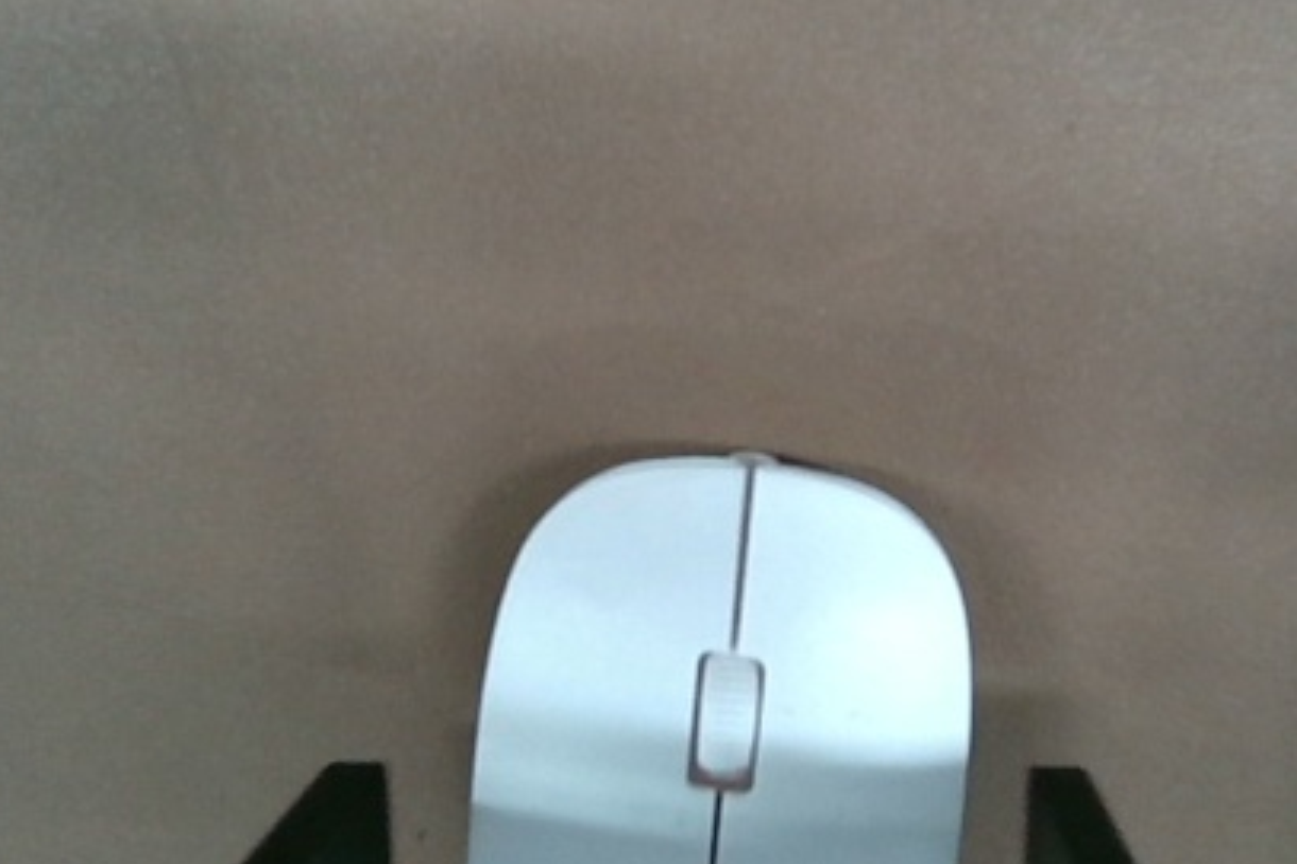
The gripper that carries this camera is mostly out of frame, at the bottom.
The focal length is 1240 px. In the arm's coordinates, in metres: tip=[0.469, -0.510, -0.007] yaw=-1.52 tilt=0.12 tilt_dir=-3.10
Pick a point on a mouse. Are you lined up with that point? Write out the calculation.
Mouse: pixel (712, 805)
Going straight down, the gripper lands at: (706, 857)
Gap right in the image ≈ 0.003 m
Gap up in the image ≈ 0.022 m
Image right, in the arm's axes = (cos(yaw), sin(yaw)) = (cos(-1.52), sin(-1.52)) = (0.051, -0.999)
Image up, in the arm's axes = (-sin(yaw), cos(yaw)) = (0.999, 0.051)
Move = gap right * image right + gap up * image up = 0.003 * (0.051, -0.999) + 0.022 * (0.999, 0.051) = (0.022, -0.002) m
New position = tip + move = (0.469, -0.510) + (0.022, -0.002) = (0.491, -0.512) m
Length of the move = sqrt(0.022^2 + (-0.002)^2) = 0.022 m
Lined up (within 0.02 m)? 0.022 >= 0.02, so no
